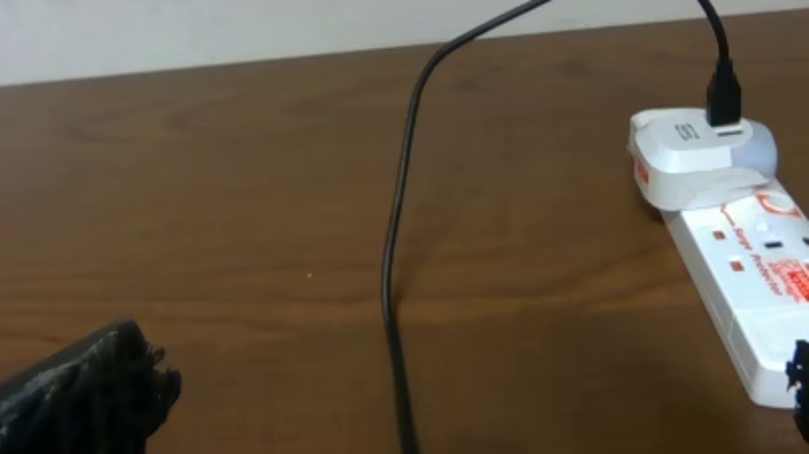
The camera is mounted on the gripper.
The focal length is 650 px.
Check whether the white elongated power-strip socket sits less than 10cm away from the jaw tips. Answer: no
